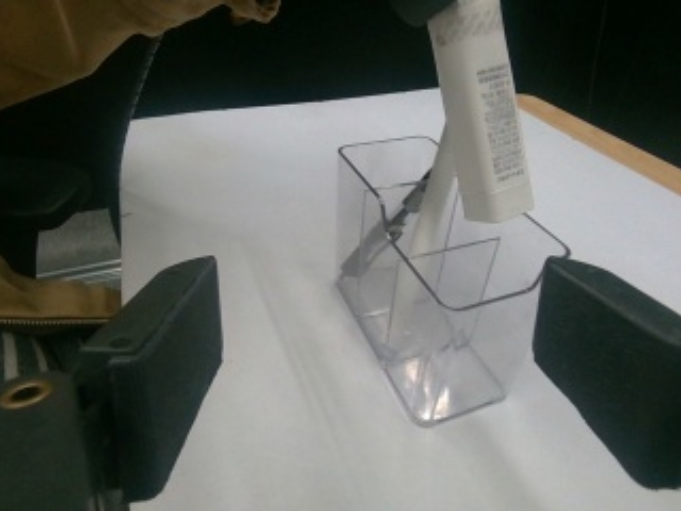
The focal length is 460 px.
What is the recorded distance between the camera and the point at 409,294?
214 millimetres

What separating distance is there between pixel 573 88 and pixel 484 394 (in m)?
1.496

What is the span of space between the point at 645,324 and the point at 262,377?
0.216m

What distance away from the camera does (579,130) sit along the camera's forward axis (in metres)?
0.611

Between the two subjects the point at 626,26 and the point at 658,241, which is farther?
the point at 626,26

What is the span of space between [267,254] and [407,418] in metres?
0.164

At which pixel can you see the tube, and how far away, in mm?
(486, 118), 158 mm

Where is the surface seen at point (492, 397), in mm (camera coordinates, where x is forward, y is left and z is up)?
(247, -81, -75)

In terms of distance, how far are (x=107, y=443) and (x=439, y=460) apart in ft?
0.652

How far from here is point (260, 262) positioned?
341mm

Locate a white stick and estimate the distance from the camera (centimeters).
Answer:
[426,213], 24.7 centimeters

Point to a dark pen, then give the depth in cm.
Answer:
[379,241], 23.4 cm

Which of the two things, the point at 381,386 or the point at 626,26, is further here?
the point at 626,26

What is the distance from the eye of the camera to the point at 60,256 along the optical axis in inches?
52.67

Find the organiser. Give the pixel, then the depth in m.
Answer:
(443, 309), 0.188 m

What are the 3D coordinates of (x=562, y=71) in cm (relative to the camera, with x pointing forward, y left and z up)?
(139.0, -66.4, 55.0)

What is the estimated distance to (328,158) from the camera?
47.9 centimetres

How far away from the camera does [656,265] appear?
0.360 m

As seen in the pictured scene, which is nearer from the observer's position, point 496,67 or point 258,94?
point 496,67

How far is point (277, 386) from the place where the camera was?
256mm

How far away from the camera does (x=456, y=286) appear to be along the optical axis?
0.805 feet
